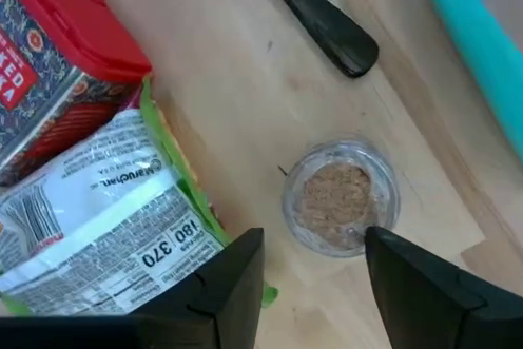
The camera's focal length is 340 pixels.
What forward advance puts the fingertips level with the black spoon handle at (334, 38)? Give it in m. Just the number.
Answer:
0.065
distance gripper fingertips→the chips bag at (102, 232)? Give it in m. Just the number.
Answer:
0.093
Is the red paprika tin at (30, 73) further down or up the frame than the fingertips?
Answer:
up
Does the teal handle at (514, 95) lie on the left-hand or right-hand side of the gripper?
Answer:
right
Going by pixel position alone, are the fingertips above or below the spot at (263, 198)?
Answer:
below
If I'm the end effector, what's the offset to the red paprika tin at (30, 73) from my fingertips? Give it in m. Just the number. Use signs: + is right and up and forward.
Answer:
(-0.110, +0.051, +0.041)
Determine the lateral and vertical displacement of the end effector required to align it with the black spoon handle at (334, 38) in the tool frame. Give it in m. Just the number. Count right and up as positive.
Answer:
(+0.008, +0.064)
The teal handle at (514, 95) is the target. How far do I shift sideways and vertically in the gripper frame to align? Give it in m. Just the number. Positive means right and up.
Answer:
(+0.077, +0.043)
